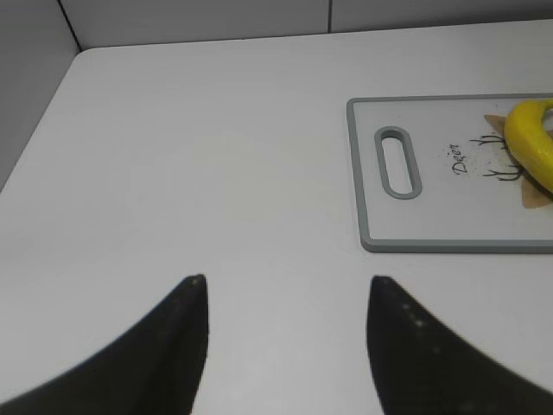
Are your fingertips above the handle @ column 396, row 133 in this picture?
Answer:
no
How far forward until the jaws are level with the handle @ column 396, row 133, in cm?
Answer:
39.3 centimetres
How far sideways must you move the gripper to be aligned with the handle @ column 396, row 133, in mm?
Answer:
right 132 millimetres
